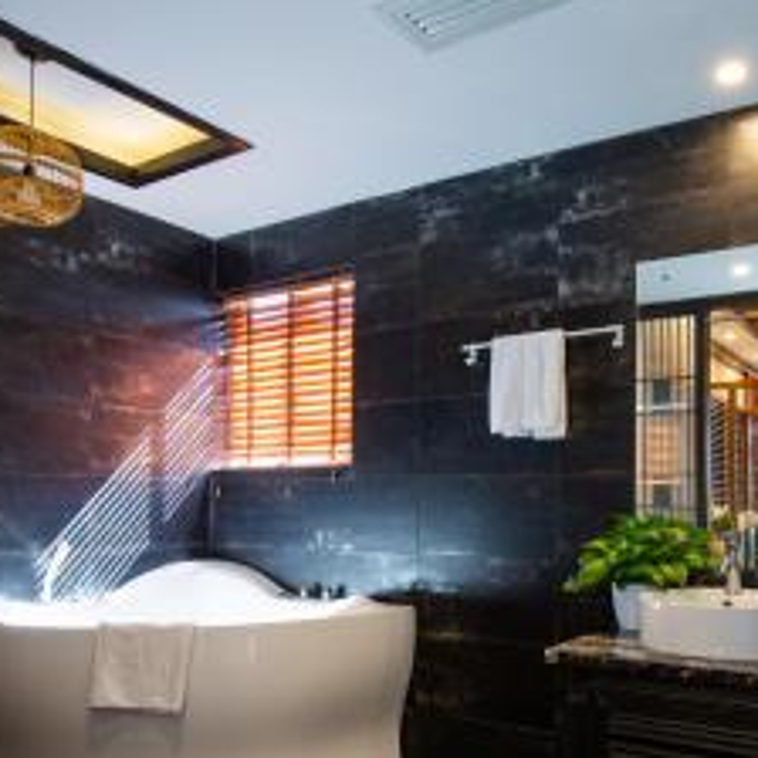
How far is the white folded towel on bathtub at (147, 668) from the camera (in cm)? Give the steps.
Endpoints: (92, 668), (188, 668)
Real span ~ 30.7 cm
Span in pixels = 188 - 92 = 96 px
Focal length ~ 800 px
Depth = focal length * real span / span in pixels = 800 * 30.7 / 96 = 255.8 cm
